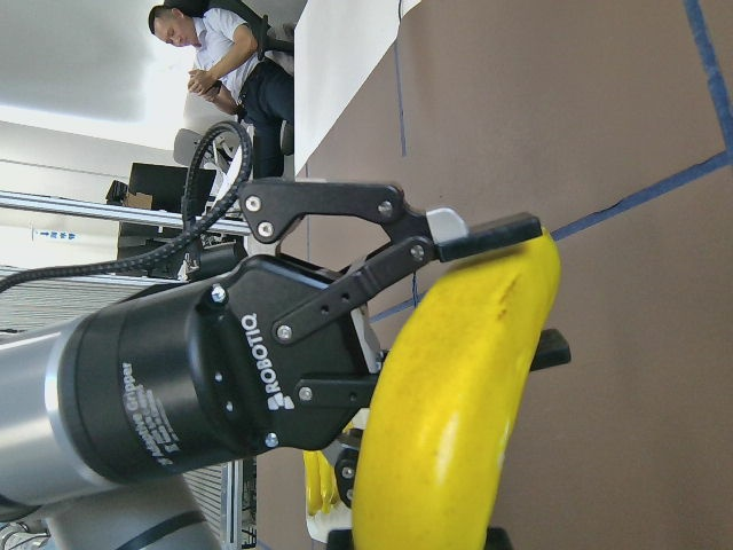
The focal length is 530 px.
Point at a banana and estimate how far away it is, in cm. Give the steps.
Position in the image: (447, 400)
Opposite edges: (382, 371), (517, 410)
Size in the image = √((517 - 382)² + (410 - 371)²) = 141 px
Real size ≈ 3.8 cm
Distance from the camera = focal length × real size / size in the image = 530 × 3.8 / 141 = 14.3 cm
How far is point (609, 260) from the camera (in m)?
0.41
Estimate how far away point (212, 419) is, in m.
0.19
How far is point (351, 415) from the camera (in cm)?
20.6
